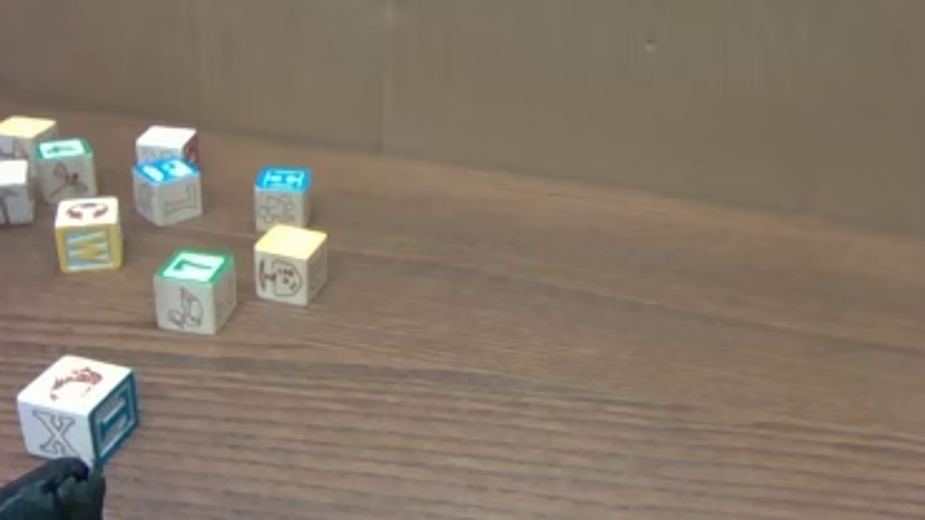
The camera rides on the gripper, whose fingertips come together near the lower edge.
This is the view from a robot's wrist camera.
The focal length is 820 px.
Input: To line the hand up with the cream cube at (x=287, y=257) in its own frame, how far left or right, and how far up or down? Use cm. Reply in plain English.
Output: It's 13.6 centimeters to the left and 13.2 centimeters down.
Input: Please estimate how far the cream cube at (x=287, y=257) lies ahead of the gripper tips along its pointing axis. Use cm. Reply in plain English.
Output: Approximately 30.9 centimeters.
